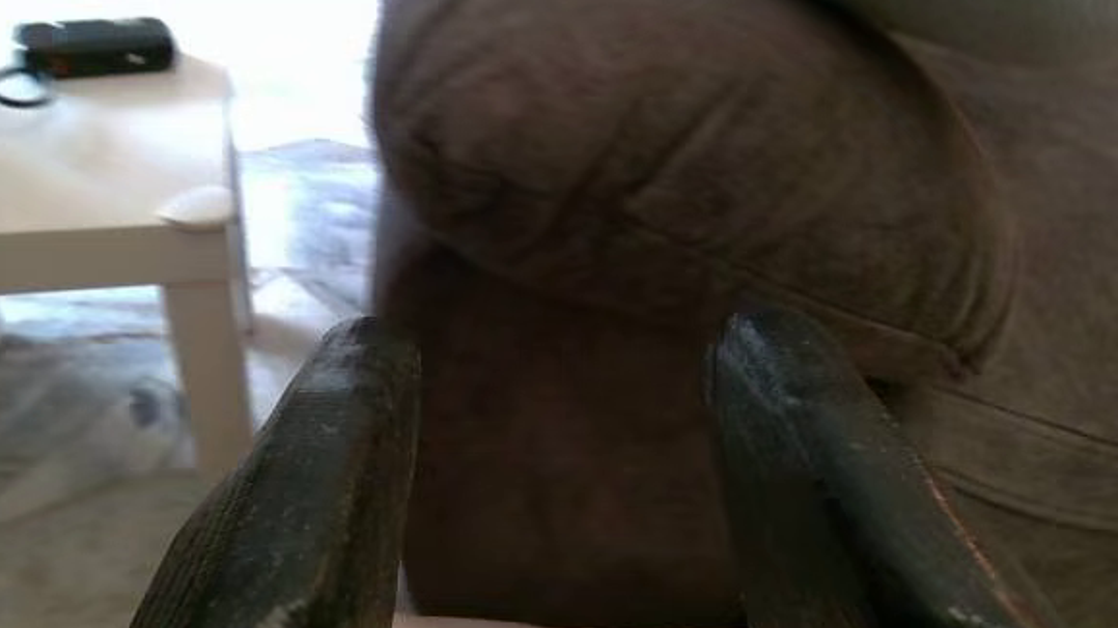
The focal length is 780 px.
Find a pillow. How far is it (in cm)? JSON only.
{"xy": [647, 134], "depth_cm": 22.8}
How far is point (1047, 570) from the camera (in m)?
0.396
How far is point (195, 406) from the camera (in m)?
0.625
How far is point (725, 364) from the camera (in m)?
0.095
